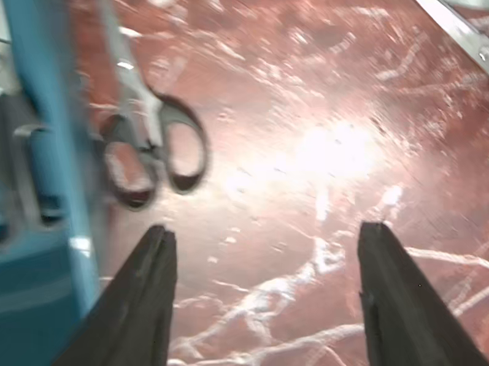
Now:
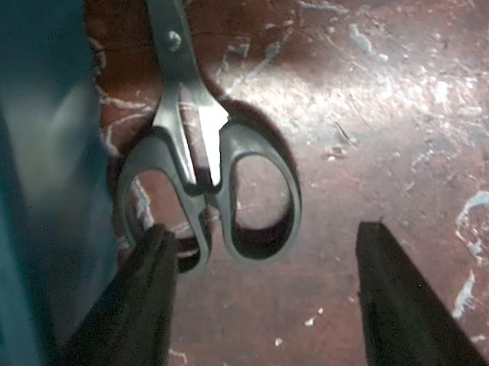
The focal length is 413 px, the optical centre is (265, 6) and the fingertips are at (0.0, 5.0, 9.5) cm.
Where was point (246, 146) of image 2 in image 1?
[173, 117]
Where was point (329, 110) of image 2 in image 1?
[215, 90]
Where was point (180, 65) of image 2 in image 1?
[132, 78]
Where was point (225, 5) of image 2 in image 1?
[151, 41]
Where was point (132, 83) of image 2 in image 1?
[104, 93]
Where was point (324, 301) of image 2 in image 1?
[235, 222]
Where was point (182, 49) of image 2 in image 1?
[133, 68]
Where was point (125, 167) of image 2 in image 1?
[107, 142]
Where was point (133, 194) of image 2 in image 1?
[109, 163]
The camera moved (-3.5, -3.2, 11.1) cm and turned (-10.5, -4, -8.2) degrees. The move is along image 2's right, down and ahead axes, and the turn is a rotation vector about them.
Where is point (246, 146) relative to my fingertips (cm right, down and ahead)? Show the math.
Match in image 1: (173, 117)
Lens distortion: small
Without the rotation = (173, 117) rotated by (10.5, 4, 8.2) degrees = (196, 27)
Parallax in y = 27 − 146 = -119 px
Pixels from centre = 27 − 6 = 21 px
Depth = (focal length × move down − pixels from centre × move ahead) ÷ parallax = (413 × (-3.2) − 21 × 11.1) ÷ (-119) = (-1321.6 − 233.1) ÷ (-119) = -1554.7 ÷ (-119) = 13.1 cm
Right of the camera ≈ -0.6 cm
Down from the camera ≈ 4.1 cm
Offset = (right, down, depth) − fingertips = (-0.6, 4.1, 13.1) − (0.0, 5.0, 9.5) = (-0.6, -0.9, 3.6) cm
Between the fingers? no
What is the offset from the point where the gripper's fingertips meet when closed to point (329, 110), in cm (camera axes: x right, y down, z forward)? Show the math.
Match in image 1: (215, 90)
Lens distortion: small
Without the rotation = (215, 90) rotated by (10.5, 4, 8.2) degrees = (239, 7)
Parallax in y = 7 − 110 = -103 px
Pixels from centre = 7 − 6 = 1 px
Depth = (focal length × move down − pixels from centre × move ahead) ÷ parallax = (413 × (-3.2) − 1 × 11.1) ÷ (-103) = (-1321.6 − 11.1) ÷ (-103) = -1332.7 ÷ (-103) = 12.9 cm
Right of the camera ≈ 2.0 cm
Down from the camera ≈ 3.0 cm
Offset = (right, down, depth) − fingertips = (2.0, 3.0, 12.9) − (0.0, 5.0, 9.5) = (2.0, -2.0, 3.4) cm
Between the fingers? no
